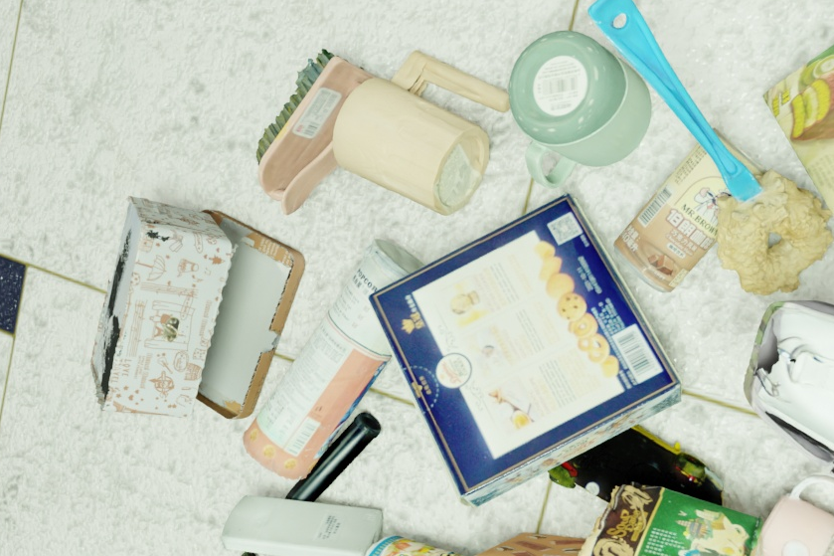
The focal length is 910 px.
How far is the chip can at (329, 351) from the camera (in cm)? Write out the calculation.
Edge pixels: (410, 252), (265, 468)
Actual size across the line of sight ≈ 22.5 cm
Size in the image = √((410 − 265)² + (468 − 252)²) = 260 px
Depth = focal length × actual size / size in the image = 910 × 22.5 / 260 = 78.8 cm
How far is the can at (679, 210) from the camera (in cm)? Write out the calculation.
Edge pixels: (720, 175), (636, 272)
Actual size across the line of sight ≈ 9.6 cm
Size in the image = √((720 − 636)² + (272 − 175)²) = 128 px
Depth = focal length × actual size / size in the image = 910 × 9.6 / 128 = 68.2 cm
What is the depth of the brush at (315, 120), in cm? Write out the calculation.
Edge pixels: (352, 64), (271, 197)
Actual size across the line of sight ≈ 13.9 cm
Size in the image = √((352 − 271)² + (197 − 64)²) = 156 px
Depth = focal length × actual size / size in the image = 910 × 13.9 / 156 = 81.1 cm
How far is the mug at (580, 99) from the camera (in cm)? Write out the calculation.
Edge pixels: (554, 31), (553, 187)
Actual size across the line of sight ≈ 11.8 cm
Size in the image = √((554 − 553)² + (187 − 31)²) = 156 px
Depth = focal length × actual size / size in the image = 910 × 11.8 / 156 = 68.8 cm
